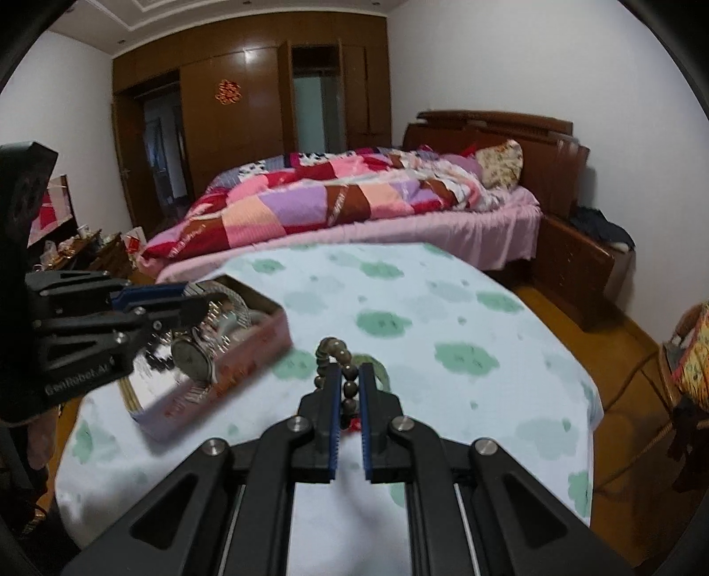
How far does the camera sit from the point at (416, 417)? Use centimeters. 21.9 cm
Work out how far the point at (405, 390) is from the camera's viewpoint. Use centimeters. 24.5 cm
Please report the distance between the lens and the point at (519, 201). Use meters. 1.258 m
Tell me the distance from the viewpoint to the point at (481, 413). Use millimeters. 209 mm
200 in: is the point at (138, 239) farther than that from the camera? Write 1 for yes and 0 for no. 0
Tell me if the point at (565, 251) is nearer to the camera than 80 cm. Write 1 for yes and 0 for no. 0
